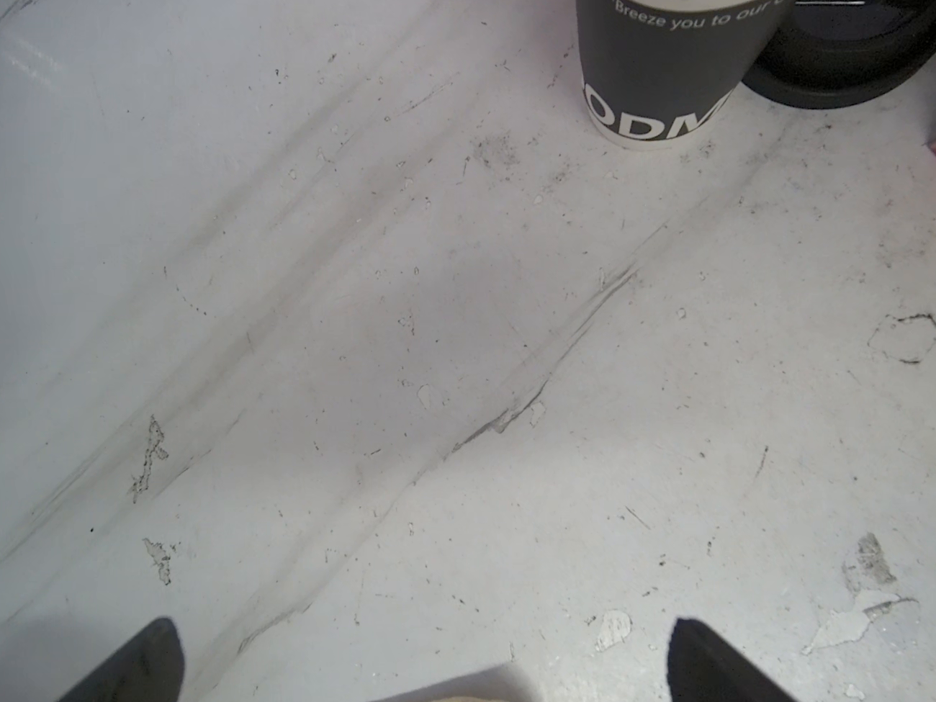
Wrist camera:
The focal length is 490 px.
Q1. If only the lid seen at (x=872, y=17) can move, must it move right to line up with the gripper?
A1. Nope.

Q2. Which direction, right or left, gets the black paper cup seen at (x=680, y=11) over to the lid seen at (x=872, y=17)?
A2. Right.

